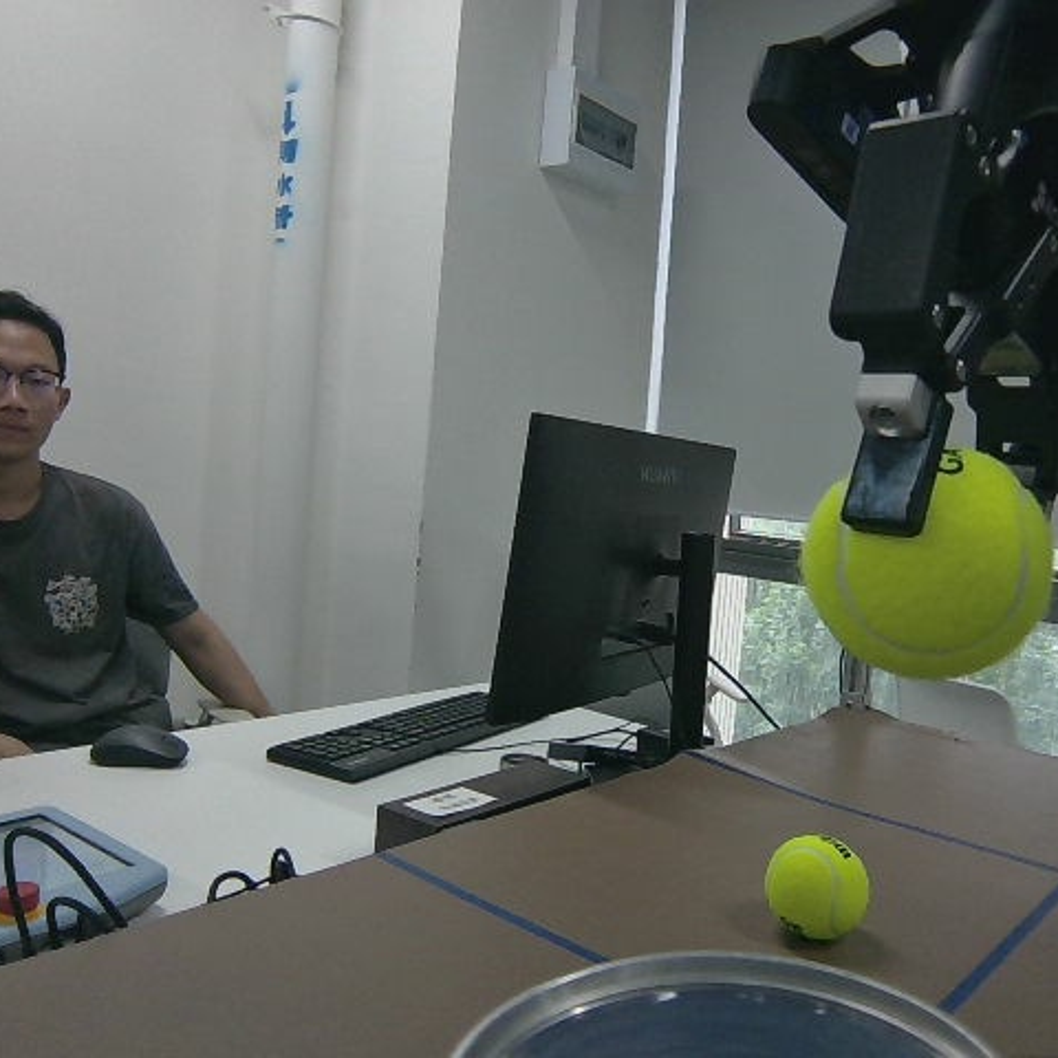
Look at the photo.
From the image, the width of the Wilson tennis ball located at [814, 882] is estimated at 6.8 cm.
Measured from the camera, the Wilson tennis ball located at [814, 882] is 66.2 cm away.
